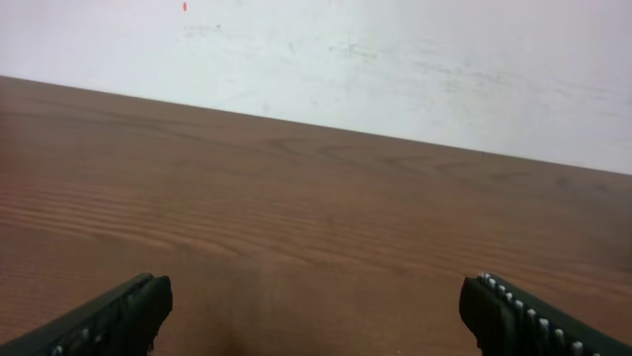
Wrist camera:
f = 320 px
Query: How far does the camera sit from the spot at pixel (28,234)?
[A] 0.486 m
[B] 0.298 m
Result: [B]
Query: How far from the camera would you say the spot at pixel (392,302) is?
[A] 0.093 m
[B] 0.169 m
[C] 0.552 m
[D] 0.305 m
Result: [D]
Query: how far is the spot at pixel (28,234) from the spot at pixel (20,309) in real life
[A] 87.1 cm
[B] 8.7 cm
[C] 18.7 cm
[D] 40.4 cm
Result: [B]
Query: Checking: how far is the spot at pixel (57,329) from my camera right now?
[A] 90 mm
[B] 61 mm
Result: [B]
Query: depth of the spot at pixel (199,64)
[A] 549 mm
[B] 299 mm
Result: [A]
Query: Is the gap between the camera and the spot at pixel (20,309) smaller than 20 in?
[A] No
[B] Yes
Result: [B]
